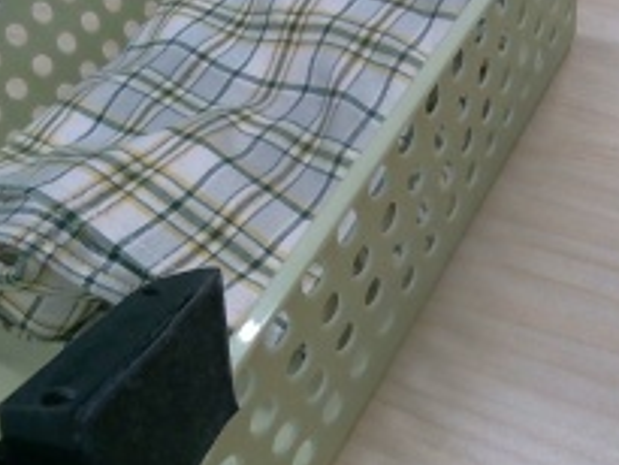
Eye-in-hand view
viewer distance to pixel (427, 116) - 0.173 m
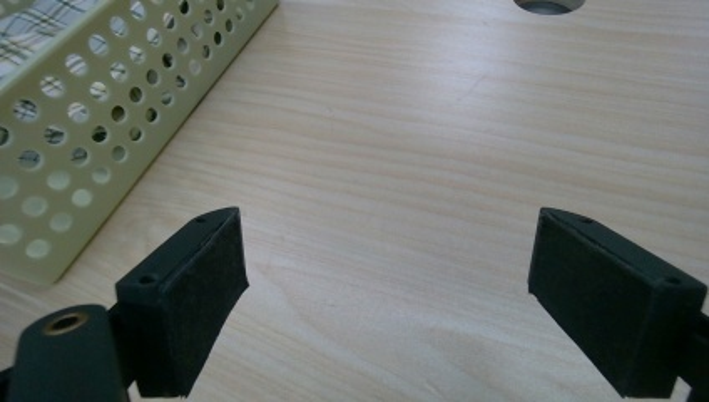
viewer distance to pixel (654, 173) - 0.178 m
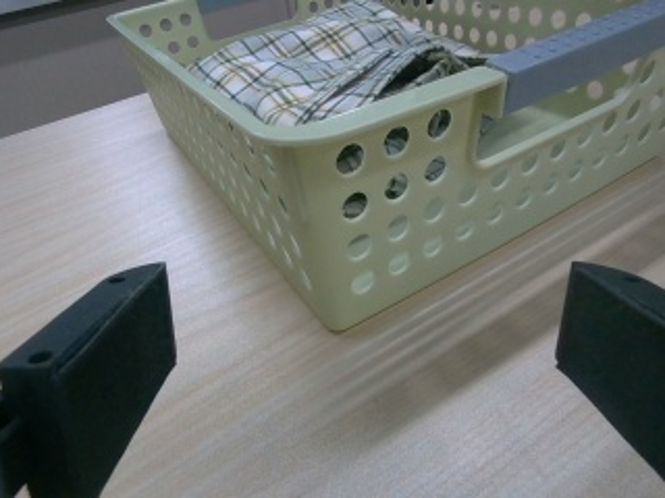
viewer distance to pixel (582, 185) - 0.200 m
